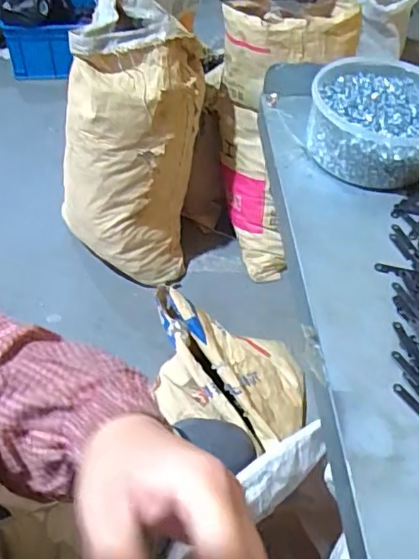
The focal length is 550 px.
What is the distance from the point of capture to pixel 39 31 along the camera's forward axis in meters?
1.873

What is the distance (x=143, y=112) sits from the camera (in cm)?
118.9

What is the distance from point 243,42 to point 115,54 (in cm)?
31.0

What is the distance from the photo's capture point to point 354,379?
43.0 centimetres

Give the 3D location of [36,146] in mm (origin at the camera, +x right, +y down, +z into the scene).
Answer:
(-591, -455, 1863)

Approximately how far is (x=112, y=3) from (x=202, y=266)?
702 mm

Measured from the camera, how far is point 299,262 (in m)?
0.507

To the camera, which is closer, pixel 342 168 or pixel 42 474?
pixel 42 474

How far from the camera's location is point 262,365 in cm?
125.5

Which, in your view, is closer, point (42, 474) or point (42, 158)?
point (42, 474)

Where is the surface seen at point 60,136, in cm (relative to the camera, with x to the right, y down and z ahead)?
(-50.2, -48.2, 184.1)

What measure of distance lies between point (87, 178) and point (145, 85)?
0.270 metres

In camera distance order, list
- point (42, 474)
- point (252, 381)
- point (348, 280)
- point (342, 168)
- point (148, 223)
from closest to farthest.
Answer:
point (42, 474) < point (348, 280) < point (342, 168) < point (252, 381) < point (148, 223)

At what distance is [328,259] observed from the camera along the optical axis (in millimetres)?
507

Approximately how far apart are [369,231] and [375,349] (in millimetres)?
135

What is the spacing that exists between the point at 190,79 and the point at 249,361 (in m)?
0.643

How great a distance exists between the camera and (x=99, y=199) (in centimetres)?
131.0

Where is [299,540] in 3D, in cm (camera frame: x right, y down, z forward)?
(16.9, 49.1, 102.1)

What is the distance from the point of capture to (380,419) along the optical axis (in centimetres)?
40.9

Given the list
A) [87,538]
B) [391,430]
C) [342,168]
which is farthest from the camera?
[342,168]

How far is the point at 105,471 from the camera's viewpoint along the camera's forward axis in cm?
25.1

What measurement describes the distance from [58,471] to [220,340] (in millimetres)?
906

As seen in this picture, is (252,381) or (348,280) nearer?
(348,280)
